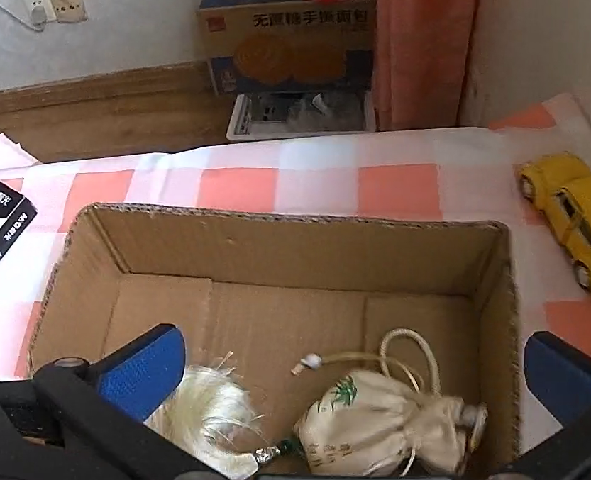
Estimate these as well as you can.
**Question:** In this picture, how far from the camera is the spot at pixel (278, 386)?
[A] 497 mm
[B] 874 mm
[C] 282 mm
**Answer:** [C]

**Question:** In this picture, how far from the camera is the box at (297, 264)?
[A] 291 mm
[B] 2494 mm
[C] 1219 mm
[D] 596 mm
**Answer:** [A]

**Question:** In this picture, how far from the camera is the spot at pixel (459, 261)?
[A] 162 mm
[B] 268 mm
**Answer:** [B]

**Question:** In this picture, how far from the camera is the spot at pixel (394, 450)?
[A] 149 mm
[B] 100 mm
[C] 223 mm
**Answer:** [C]

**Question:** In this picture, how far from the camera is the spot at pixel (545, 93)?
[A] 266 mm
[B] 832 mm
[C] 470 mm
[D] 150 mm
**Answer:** [C]

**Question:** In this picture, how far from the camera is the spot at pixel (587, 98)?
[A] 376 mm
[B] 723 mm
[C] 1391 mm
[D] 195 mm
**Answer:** [A]

